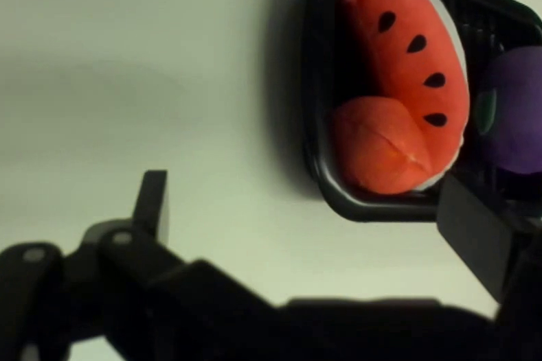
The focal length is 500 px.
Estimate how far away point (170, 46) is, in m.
0.234
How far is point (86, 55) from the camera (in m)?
0.213
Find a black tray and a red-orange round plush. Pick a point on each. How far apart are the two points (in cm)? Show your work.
Black tray: pixel (321, 82), depth: about 24.7 cm
Red-orange round plush: pixel (374, 146), depth: about 24.7 cm
Gap across the image: about 4.1 cm
Depth gap = 24.7 - 24.7 = 0.0 cm
Total distance = sqrt(gap across the image^2 + depth gap^2) = sqrt(4.1^2 + 0.0^2) = 4.1 cm
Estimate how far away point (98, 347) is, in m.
0.208
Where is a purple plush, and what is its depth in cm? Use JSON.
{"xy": [532, 112], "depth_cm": 31.6}
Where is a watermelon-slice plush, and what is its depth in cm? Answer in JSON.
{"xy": [426, 55], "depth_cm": 25.9}
